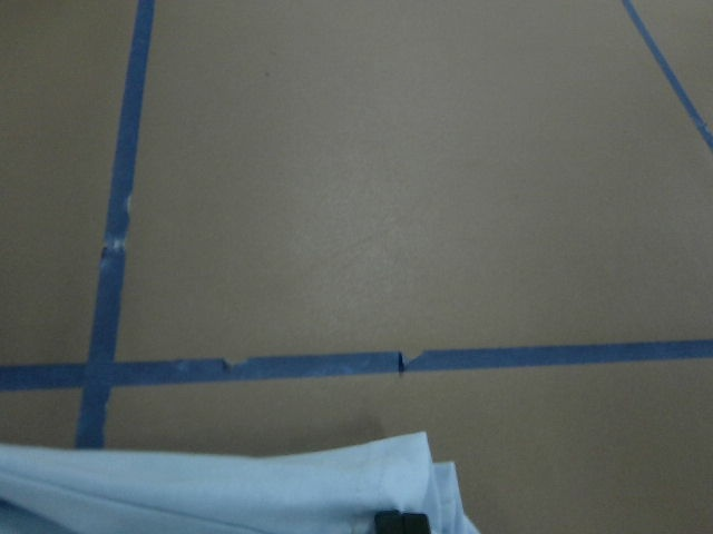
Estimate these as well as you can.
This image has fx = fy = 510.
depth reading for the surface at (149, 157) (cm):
26.5
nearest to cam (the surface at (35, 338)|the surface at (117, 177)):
surface at (35, 338)
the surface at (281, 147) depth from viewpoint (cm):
28.8
